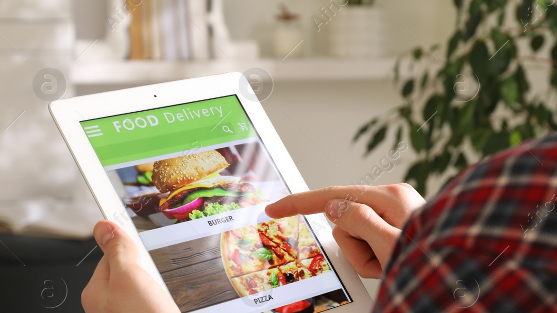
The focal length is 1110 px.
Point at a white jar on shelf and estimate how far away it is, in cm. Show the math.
Location: (288, 34)
Opposite edges: (283, 5), (291, 57)
Span in the image = √((291 − 283)² + (57 − 5)²) = 53 px
Actual span ≈ 11.0 cm
Depth = focal length × actual span / span in the image = 1110 × 11.0 / 53 = 230.4 cm
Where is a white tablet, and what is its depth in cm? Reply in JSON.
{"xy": [216, 216], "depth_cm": 94.1}
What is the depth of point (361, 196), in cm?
98.5
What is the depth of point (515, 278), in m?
0.60
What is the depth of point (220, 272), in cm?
91.9
